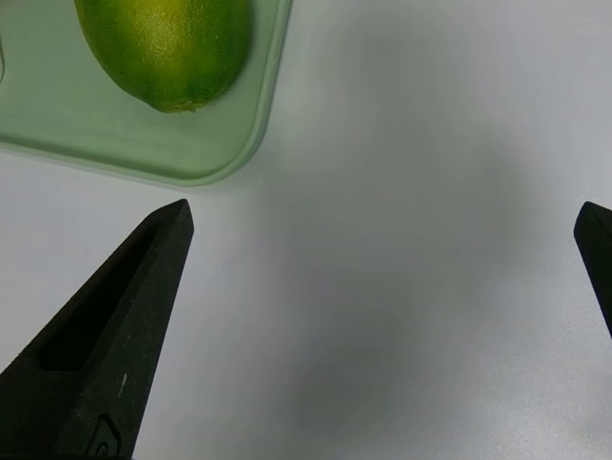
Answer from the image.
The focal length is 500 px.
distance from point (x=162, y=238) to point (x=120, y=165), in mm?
Approximately 169mm
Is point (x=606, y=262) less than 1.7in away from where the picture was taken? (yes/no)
No
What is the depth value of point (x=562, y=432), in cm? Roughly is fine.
Approximately 19cm
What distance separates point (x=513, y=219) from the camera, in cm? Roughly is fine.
Approximately 20cm
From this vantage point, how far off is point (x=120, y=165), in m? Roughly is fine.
Approximately 0.26m
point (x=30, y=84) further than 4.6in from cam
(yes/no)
Yes
